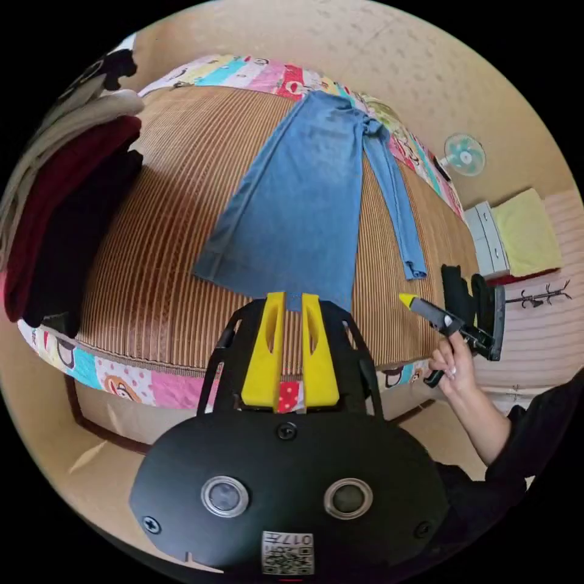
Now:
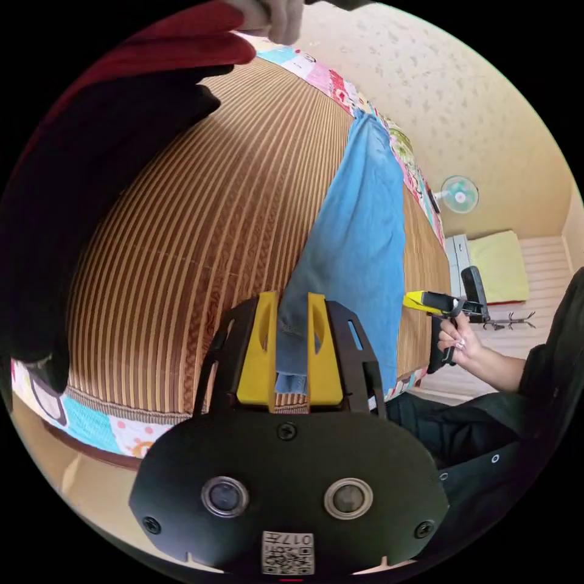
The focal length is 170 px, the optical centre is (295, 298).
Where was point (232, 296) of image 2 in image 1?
[151, 282]
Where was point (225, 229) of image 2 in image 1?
[149, 240]
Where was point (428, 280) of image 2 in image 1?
[433, 253]
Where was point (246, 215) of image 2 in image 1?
[163, 227]
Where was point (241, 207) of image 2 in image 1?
[160, 223]
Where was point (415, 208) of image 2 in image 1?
[405, 176]
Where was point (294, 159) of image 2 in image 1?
[210, 169]
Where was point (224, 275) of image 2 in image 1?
[147, 270]
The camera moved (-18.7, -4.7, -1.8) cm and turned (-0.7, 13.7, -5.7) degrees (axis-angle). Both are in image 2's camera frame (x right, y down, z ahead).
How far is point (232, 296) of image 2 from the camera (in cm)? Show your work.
Same point in image 1: (151, 282)
Lens distortion: too large to triangulate
Estimated depth ≈ 15.9 cm
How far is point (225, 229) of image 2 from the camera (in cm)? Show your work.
Same point in image 1: (149, 240)
Lens distortion: too large to triangulate
Estimated depth ≈ 15.6 cm
